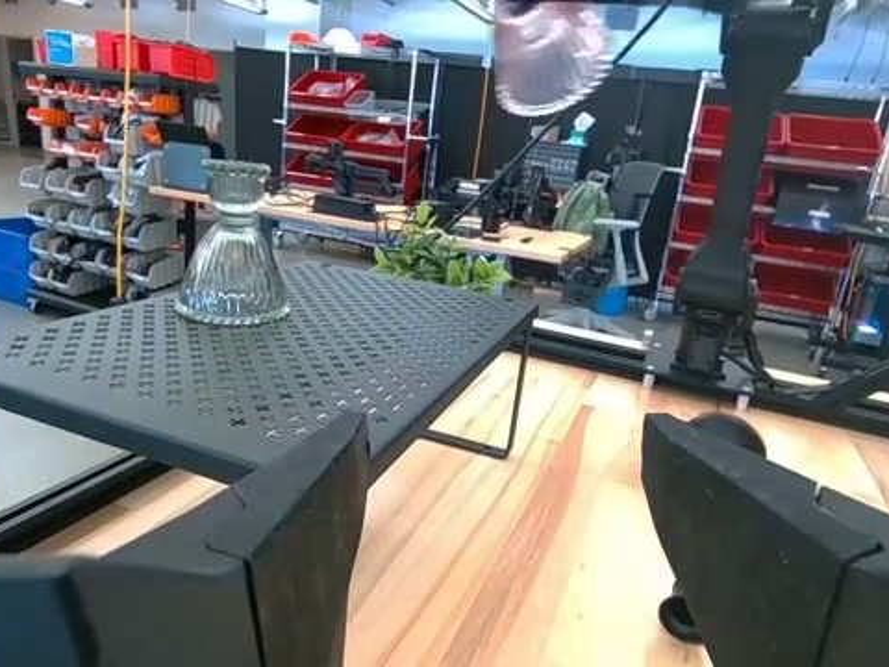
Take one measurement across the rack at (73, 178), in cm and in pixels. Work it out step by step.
Actual span ≈ 93.9 cm
Edges: (96, 68), (113, 281)
Apparent span = √((113 − 96)² + (281 − 68)²) = 214 px
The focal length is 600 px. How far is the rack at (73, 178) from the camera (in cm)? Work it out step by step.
Distance = focal length × actual span / apparent span = 600 × 93.9 / 214 = 263.3 cm
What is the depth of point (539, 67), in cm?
30.9
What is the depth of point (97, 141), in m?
2.766
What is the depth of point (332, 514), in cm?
8.3
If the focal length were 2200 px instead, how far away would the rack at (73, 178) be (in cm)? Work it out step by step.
Distance = focal length × actual span / apparent span = 2200 × 93.9 / 214 = 965.3 cm
